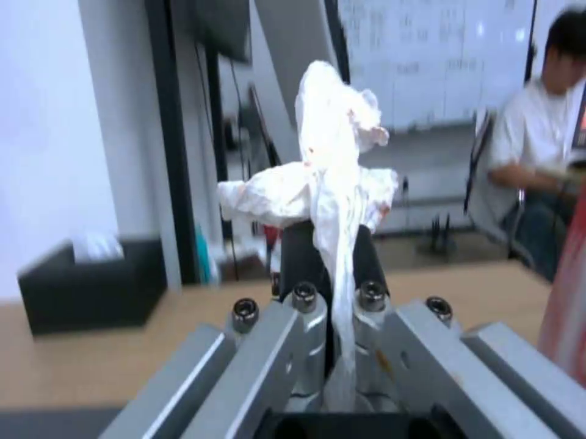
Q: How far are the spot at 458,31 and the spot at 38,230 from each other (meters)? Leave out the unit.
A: 2.950
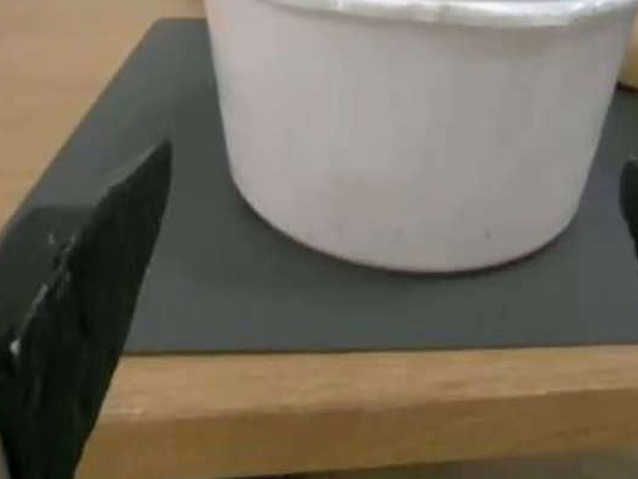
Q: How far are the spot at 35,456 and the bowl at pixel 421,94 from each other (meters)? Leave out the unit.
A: 0.170
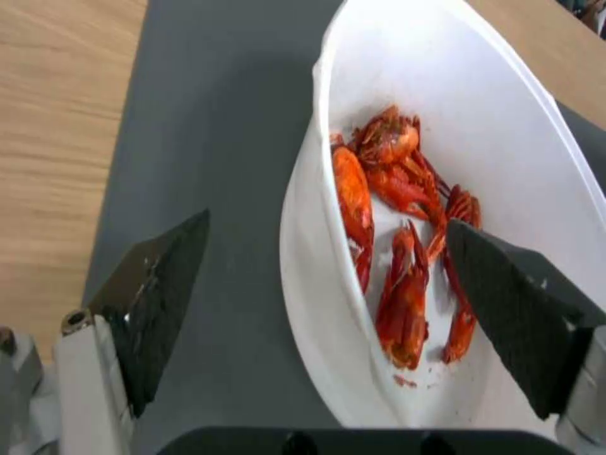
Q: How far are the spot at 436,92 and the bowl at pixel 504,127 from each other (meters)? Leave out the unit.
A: 0.056
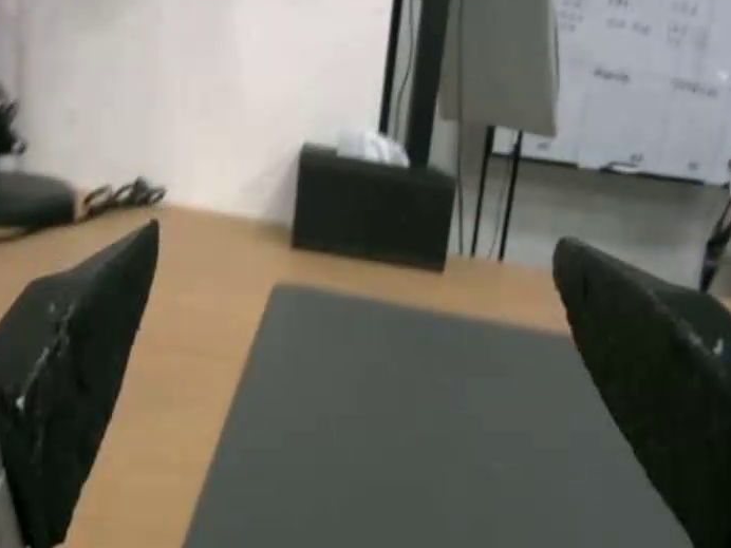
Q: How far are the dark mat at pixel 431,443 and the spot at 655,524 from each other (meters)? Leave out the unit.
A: 0.128
